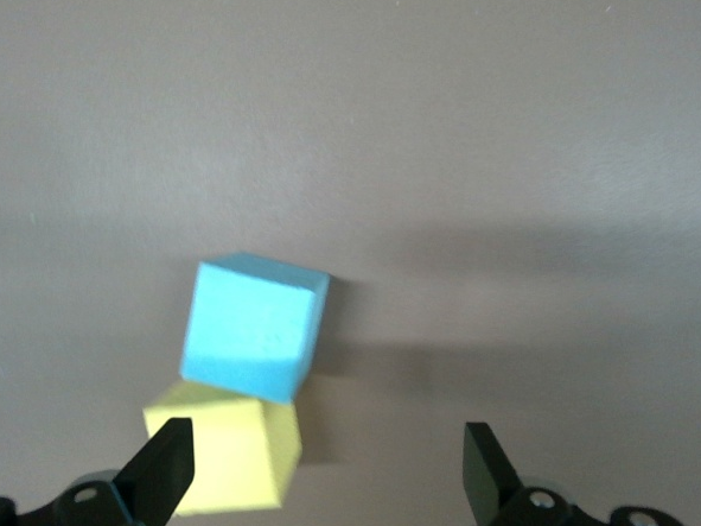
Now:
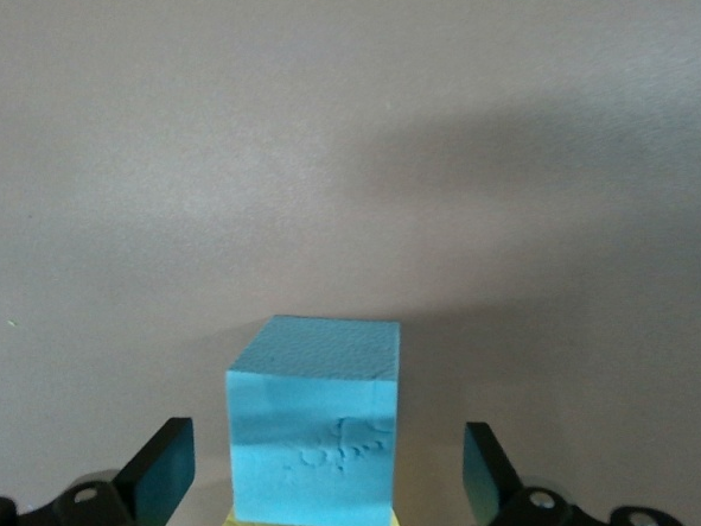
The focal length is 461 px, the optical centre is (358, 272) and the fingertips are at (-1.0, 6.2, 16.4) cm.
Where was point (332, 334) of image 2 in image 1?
[281, 269]
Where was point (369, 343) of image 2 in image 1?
[304, 277]
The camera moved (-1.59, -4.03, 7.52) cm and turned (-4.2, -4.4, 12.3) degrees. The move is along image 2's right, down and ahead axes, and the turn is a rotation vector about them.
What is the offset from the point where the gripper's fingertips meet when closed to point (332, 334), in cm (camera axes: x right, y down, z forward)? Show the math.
In image 1: (281, 269)
Lens distortion: small
Without the rotation = (281, 269) rotated by (4.2, 4.4, -12.3) degrees = (314, 248)
Disparity in y = 248 - 334 = -86 px
Pixels from centre = 248 - 272 = -24 px
Depth = (focal length · move down - pixels from centre · move ahead) / disparity = (461 · (-4.03) - (-24) · 7.52) / (-86) = (-1857.83 - (-180.48)) / (-86) = -1677.35 / (-86) = 19.5 cm
Right of the camera = (x - centre x) · depth / focal length = (332 - 358) · 19.5 / 461 = -1.1 cm
Down from the camera = (y - centre y) · depth / focal length = (334 - 272) · 19.5 / 461 = 2.6 cm
From the fingertips = (right, down, depth) - fingertips = (-1.1, 2.6, 19.5) - (-1.0, 6.2, 16.4) = (-0.1, -3.6, 3.1) cm
Between the fingers? no
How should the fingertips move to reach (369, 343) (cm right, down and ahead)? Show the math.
In image 1: (304, 277)
Lens distortion: small
Without the rotation = (304, 277) rotated by (4.2, 4.4, -12.3) degrees = (338, 251)
Disparity in y = 251 - 343 = -92 px
Pixels from centre = 251 - 272 = -21 px
Depth = (focal length · move down - pixels from centre · move ahead) / disparity = (461 · (-4.03) - (-21) · 7.52) / (-92) = (-1857.83 - (-157.92)) / (-92) = -1699.91 / (-92) = 18.5 cm
Right of the camera = (x - centre x) · depth / focal length = (369 - 358) · 18.5 / 461 = 0.4 cm
Down from the camera = (y - centre y) · depth / focal length = (343 - 272) · 18.5 / 461 = 2.8 cm
From the fingertips = (right, down, depth) - fingertips = (0.4, 2.8, 18.5) - (-1.0, 6.2, 16.4) = (1.4, -3.4, 2.1) cm
Between the fingers? no
